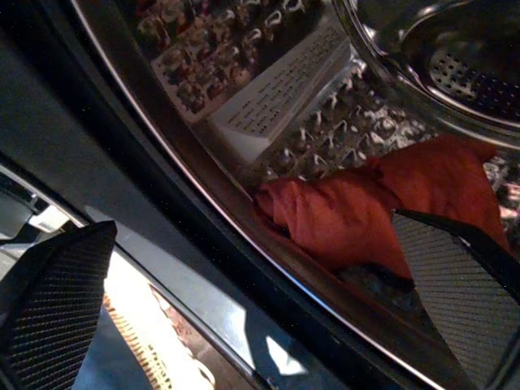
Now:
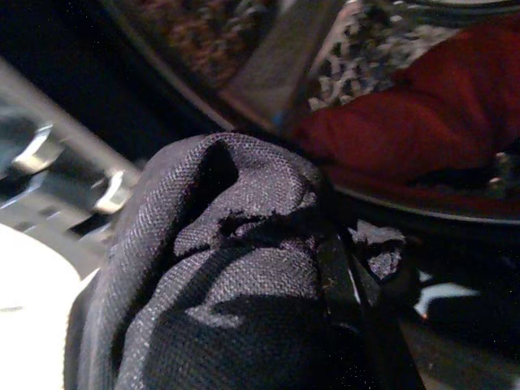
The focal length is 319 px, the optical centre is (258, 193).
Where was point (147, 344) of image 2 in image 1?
out of view
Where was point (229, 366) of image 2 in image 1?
out of view
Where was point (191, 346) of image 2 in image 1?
out of view
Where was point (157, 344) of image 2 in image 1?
on the gripper
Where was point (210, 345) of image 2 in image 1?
out of view
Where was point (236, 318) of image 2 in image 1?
out of view
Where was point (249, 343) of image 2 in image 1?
out of view
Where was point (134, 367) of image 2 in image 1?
out of view
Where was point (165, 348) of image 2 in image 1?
on the gripper
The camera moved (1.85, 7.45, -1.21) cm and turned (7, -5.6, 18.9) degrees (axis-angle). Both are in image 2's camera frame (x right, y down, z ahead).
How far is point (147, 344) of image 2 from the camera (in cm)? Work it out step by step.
Match in image 1: out of view, so can't triangulate
Depth by eye ≈ 6.8 cm
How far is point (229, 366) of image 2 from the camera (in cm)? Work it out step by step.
Match in image 1: out of view, so can't triangulate
Depth by eye ≈ 6.3 cm
